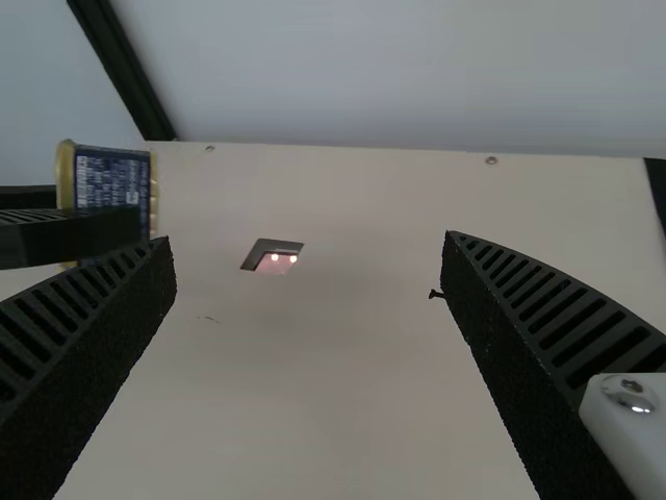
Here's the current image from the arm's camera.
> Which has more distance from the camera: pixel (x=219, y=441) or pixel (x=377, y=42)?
pixel (x=377, y=42)
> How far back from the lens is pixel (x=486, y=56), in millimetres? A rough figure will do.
494 millimeters
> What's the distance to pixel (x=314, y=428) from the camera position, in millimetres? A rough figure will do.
325 millimeters
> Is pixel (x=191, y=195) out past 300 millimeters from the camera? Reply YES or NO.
YES
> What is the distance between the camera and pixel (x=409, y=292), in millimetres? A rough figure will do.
401 millimeters
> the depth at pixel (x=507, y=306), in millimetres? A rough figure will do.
87 millimeters
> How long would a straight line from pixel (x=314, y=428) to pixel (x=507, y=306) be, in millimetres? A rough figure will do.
277 millimeters
